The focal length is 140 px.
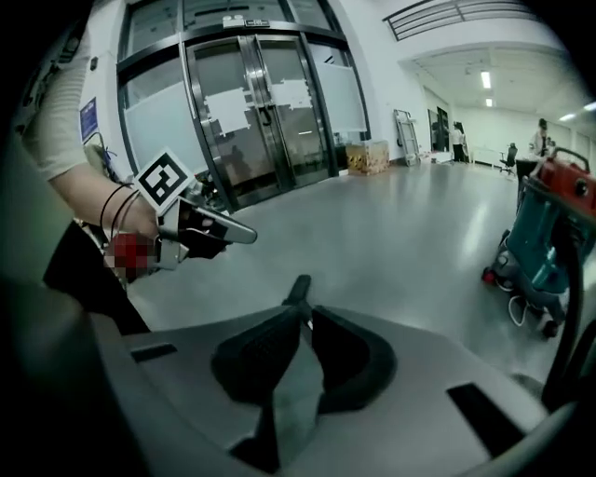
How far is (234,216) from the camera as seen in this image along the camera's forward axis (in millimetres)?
1560

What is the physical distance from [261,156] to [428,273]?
1.96 meters

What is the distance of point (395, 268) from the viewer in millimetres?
456

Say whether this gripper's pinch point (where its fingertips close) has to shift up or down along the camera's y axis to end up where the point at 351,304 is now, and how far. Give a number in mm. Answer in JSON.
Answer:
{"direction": "down", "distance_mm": 156}

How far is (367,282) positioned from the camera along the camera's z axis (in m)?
0.44

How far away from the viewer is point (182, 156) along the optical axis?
1.24 metres

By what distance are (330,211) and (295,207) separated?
379mm

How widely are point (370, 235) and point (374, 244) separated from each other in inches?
3.23

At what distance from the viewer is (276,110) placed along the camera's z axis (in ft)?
4.78

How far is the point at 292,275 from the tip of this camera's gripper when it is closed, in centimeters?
46.2

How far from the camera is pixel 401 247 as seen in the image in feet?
1.76

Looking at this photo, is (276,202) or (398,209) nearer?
(398,209)

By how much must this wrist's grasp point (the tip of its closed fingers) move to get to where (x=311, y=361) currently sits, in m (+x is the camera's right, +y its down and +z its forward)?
(0.029, 0.261, 0.175)

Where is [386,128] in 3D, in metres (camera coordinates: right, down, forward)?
(1.503, -1.910, 1.929)

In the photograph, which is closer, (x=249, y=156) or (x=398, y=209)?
(x=398, y=209)

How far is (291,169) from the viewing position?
185.9 cm

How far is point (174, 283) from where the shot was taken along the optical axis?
0.67 m

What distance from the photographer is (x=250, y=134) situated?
58.17 inches

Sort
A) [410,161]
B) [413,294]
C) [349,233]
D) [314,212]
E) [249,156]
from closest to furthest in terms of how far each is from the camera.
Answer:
[413,294] → [349,233] → [314,212] → [249,156] → [410,161]

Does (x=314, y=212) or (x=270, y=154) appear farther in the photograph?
(x=270, y=154)

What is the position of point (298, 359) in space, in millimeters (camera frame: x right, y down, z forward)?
(-11, 318, 292)

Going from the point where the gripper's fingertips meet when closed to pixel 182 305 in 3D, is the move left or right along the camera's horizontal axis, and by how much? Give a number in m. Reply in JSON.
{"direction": "left", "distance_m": 0.568}

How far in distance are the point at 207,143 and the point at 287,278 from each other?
179.8 centimetres

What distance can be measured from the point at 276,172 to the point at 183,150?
120.5cm

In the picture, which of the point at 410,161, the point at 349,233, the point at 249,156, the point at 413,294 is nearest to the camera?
the point at 413,294

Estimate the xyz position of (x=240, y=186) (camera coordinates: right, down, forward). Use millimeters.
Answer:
(-799, -623, 1681)

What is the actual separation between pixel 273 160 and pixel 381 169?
1.65m
